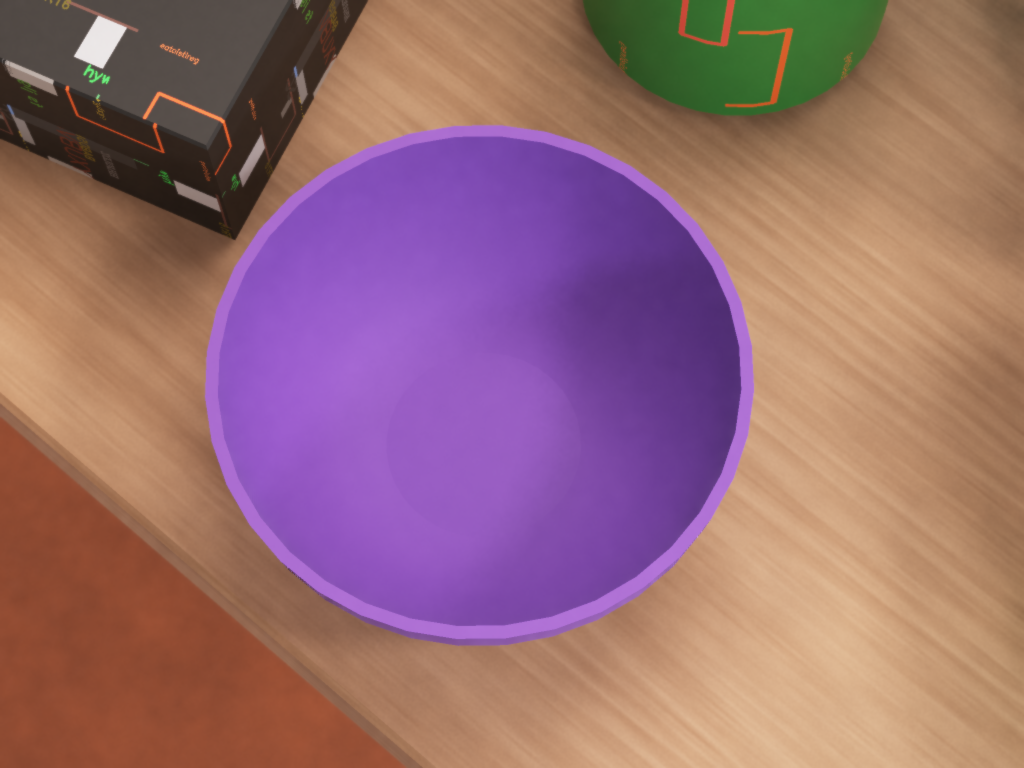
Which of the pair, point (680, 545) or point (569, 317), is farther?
point (569, 317)

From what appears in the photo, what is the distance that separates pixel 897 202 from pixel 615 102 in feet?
0.27

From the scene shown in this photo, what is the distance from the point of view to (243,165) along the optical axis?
1.893ft

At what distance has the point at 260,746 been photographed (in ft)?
4.81

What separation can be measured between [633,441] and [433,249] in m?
0.07

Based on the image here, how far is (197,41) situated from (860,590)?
21.8 cm

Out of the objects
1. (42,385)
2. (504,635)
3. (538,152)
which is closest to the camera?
(504,635)

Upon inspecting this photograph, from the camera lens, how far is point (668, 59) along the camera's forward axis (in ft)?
1.92

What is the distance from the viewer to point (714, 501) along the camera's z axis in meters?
0.51

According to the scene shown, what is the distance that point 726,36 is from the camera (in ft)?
1.85

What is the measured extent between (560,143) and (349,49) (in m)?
0.10

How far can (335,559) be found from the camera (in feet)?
1.78

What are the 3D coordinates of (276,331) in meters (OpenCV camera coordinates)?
(-0.059, -0.013, 0.555)

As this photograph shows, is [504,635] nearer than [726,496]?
Yes

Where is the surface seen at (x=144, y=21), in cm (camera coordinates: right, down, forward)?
(-9.3, -9.2, 55.7)

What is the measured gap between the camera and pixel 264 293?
1.791ft

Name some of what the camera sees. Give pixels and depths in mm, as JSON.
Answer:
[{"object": "bowl", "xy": [479, 384], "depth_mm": 578}]

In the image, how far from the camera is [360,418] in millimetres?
574
